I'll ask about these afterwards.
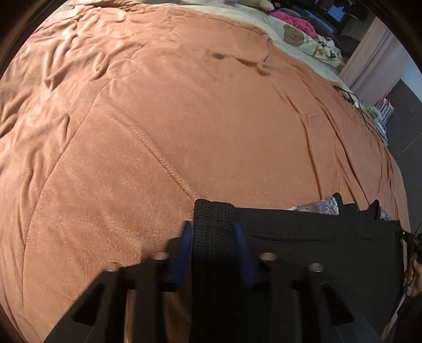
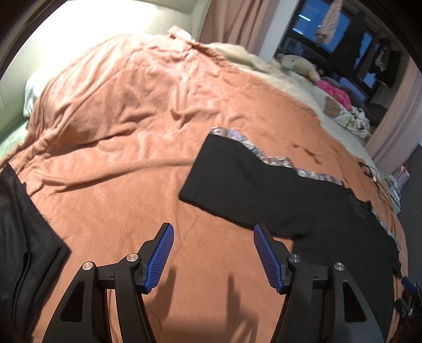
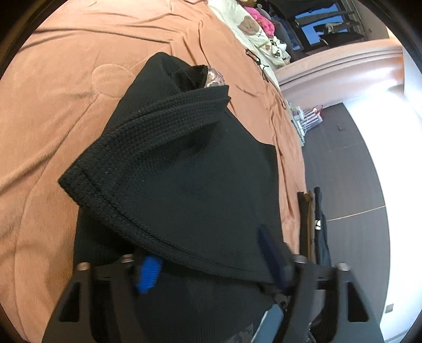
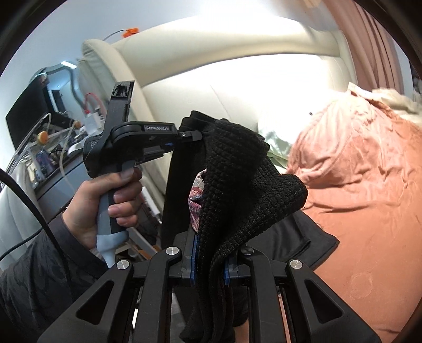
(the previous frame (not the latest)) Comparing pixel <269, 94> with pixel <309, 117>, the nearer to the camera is pixel <269, 94>.
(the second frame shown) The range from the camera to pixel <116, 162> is 0.214 m.
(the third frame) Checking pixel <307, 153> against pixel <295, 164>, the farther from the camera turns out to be pixel <307, 153>.
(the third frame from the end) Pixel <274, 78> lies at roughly 0.639 m from the camera.
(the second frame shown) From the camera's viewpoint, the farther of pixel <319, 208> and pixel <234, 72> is pixel <234, 72>.
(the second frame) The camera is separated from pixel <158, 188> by 0.214 m.
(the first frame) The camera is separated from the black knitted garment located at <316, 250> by 0.132 m.
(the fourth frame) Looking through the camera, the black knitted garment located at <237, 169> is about 0.070 m away.
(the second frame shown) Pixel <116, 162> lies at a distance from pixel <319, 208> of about 0.379 m.
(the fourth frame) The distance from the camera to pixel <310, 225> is 0.264 m.
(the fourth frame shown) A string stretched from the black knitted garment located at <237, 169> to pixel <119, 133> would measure 0.139 m.
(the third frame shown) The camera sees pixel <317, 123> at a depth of 1.475 m.
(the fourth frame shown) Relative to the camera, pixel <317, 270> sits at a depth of 0.196 m.
